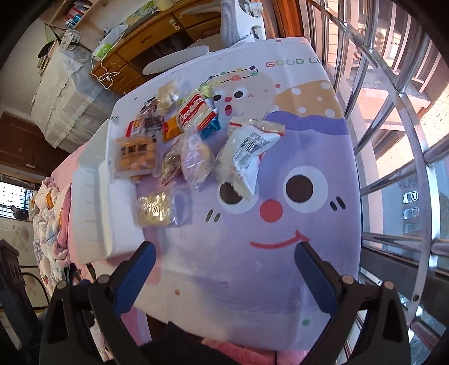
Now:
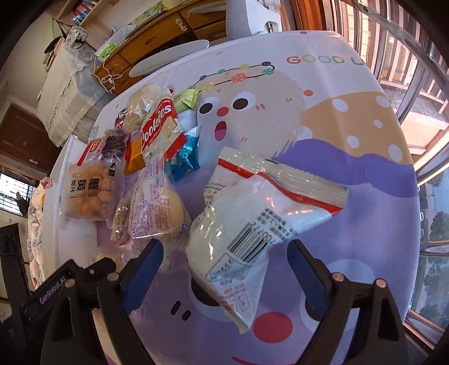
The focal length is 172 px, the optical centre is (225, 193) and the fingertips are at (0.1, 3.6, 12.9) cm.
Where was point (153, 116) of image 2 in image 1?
[189, 104]
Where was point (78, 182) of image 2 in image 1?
[128, 148]
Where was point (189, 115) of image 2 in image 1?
[208, 102]
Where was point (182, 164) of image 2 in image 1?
[210, 127]
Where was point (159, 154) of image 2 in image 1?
[196, 124]
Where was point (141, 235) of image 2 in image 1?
[190, 165]
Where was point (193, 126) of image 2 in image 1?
[213, 108]
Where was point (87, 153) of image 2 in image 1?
[132, 129]
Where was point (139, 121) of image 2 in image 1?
[168, 107]
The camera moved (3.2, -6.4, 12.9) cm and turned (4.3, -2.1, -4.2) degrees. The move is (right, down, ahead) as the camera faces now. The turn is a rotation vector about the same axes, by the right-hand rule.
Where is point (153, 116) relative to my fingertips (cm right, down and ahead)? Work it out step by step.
Same point in image 1: (189, 104)
Lens distortion: significant, but it mostly cancels in the depth
Corrected for the turn = (189, 104) rotated by (-4.3, 2.1, 4.2) degrees = (203, 118)
Shift in x = 203 - 153 = 50 px
Pixels from centre = 203 - 225 = -22 px
Depth = (focal length · move right - pixels from centre · move ahead) / shift = (172 · 3.2 - (-22) · 12.9) / 50 = (550.4 - (-283.8)) / 50 = 834.2 / 50 = 16.7 cm
Right of the camera ≈ -8.1 cm
Down from the camera ≈ -8.6 cm
Offset = (right, down, depth) - fingertips = (-8.1, -8.6, 16.7) - (0.1, 3.6, 12.9) = (-8.2, -12.2, 3.8) cm
Is that point where the fingertips would close? no
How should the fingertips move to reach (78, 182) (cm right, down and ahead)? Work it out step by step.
Same point in image 1: (128, 148)
Lens distortion: too large to triangulate
Estimated depth ≈ 17.4 cm
Right of the camera ≈ -20.5 cm
Down from the camera ≈ -1.5 cm
Offset = (right, down, depth) - fingertips = (-20.5, -1.5, 17.4) - (0.1, 3.6, 12.9) = (-20.6, -5.1, 4.5) cm
Is that point where the fingertips would close? no
